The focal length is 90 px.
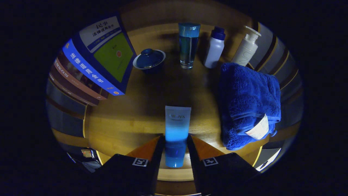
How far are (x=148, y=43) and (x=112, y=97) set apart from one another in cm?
19.8

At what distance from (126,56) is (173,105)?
0.192 m

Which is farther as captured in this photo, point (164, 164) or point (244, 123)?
point (164, 164)

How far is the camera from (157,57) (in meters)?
0.164

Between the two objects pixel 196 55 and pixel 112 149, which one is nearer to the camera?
pixel 112 149

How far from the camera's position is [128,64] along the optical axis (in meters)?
0.196

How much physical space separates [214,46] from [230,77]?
0.084 metres

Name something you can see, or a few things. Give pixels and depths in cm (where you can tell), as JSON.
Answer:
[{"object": "white pump bottle", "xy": [246, 47]}, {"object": "wooden countertop", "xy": [130, 120], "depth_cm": 16.3}, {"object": "blue cap", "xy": [218, 33]}, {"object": "tall clear blue bottle", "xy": [189, 44]}, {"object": "folded blue towel", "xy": [249, 103], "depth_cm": 8.8}, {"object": "blue lidded bowl", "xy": [149, 59], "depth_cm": 15.9}]

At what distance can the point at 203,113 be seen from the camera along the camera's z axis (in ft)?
0.534

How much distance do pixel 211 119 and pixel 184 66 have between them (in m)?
0.150

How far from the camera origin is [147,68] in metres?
0.162

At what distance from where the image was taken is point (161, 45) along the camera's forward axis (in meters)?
0.207

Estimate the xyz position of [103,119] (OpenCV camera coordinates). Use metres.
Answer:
(-0.183, 0.050, 0.163)

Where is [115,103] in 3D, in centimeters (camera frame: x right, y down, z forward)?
(-14.7, 0.5, 17.9)

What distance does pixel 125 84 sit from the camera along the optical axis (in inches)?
7.57

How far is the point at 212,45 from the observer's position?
0.431 feet

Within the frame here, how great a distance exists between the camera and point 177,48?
0.222 m

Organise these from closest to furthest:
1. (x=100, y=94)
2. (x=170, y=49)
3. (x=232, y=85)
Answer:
(x=232, y=85) < (x=100, y=94) < (x=170, y=49)
